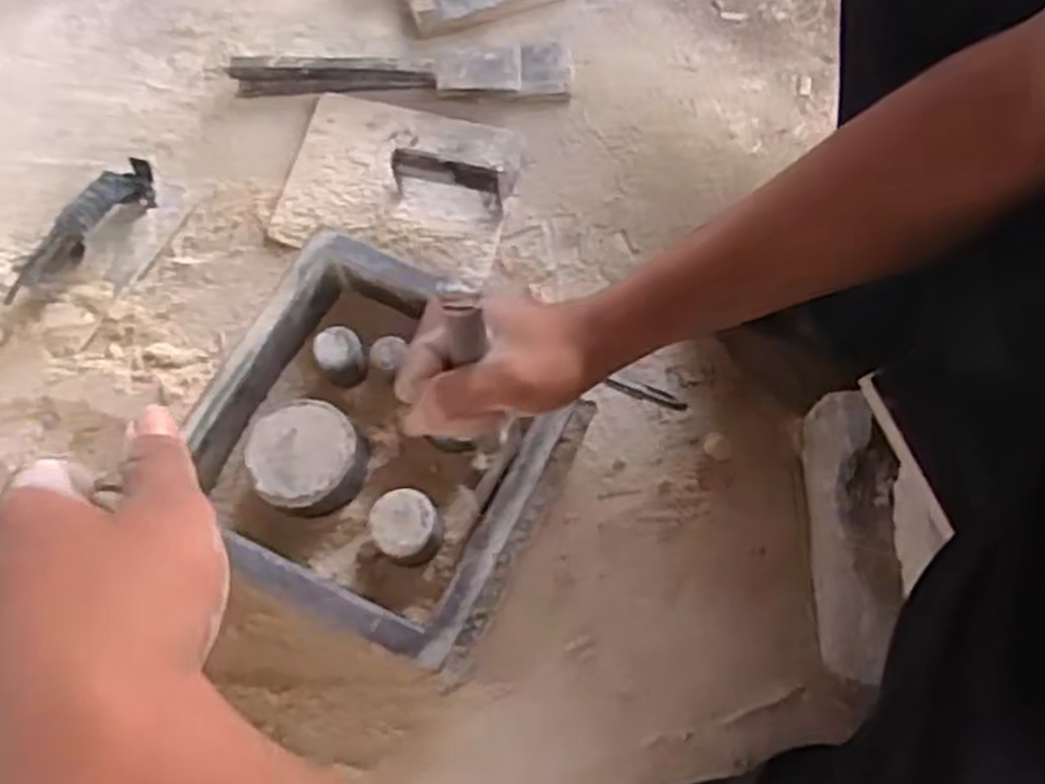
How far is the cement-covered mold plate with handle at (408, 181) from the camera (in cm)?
81.4
